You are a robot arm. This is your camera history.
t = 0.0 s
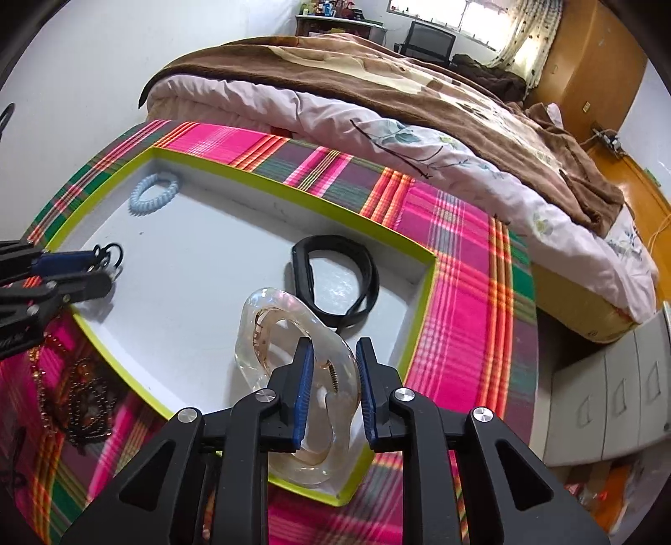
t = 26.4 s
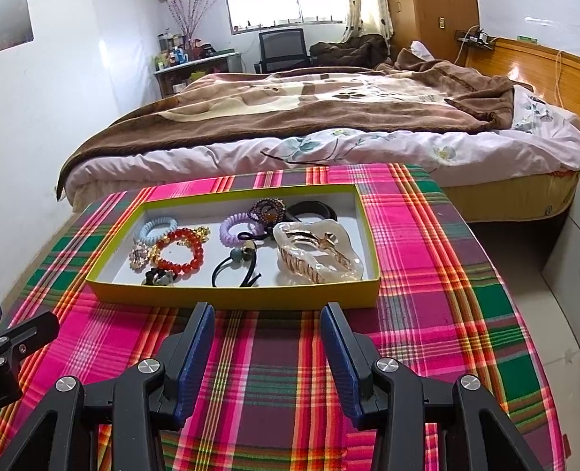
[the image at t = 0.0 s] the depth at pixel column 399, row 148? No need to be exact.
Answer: 435mm
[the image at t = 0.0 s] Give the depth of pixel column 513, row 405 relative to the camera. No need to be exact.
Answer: 141mm
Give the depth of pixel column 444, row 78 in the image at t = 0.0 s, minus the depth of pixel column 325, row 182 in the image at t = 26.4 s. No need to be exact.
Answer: 648mm
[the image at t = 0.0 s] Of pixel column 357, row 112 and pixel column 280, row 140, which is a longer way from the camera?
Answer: pixel column 357, row 112
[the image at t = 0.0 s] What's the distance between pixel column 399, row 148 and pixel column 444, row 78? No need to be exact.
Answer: 1231mm
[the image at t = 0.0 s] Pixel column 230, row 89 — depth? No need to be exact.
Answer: 453mm
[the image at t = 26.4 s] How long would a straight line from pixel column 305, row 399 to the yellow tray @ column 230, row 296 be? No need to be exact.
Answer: 101mm
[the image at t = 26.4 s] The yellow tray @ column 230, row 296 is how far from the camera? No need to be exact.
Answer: 225mm
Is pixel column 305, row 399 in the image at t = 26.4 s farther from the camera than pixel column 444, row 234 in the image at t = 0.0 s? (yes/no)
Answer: no
